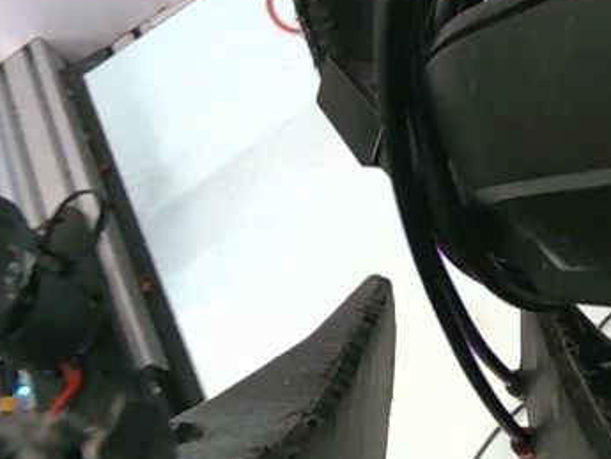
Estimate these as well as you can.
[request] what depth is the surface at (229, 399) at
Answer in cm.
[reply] 9.3cm
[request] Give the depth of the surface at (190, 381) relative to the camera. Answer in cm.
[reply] 52.2cm
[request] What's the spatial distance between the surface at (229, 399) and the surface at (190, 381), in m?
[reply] 0.441m
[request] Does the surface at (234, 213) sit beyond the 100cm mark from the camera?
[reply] no
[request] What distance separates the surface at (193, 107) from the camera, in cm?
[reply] 62.5cm
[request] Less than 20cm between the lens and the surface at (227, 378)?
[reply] no
